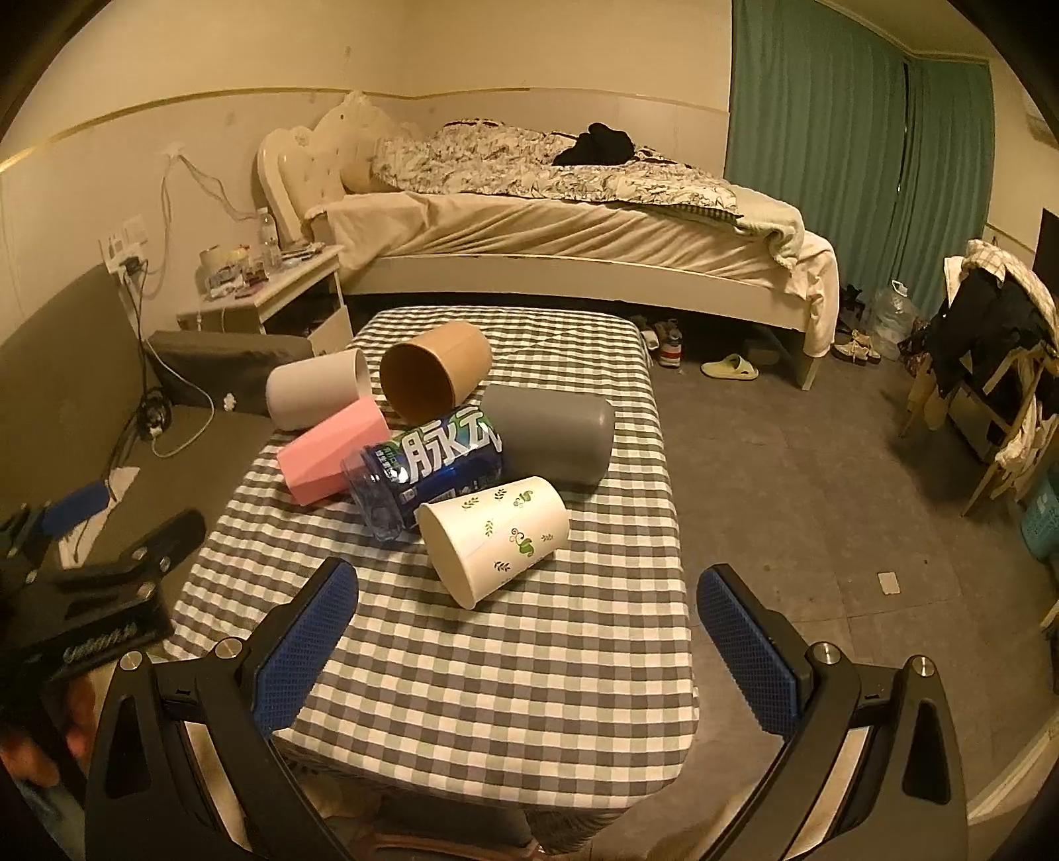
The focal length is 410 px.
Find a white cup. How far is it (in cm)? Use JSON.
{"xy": [483, 536], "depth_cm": 22.4}
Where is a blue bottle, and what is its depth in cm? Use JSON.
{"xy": [450, 455], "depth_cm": 27.4}
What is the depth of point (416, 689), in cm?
20.7
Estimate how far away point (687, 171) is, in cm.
142.9
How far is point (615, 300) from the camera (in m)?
1.245
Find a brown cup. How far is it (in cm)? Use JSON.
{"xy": [428, 375], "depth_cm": 39.8}
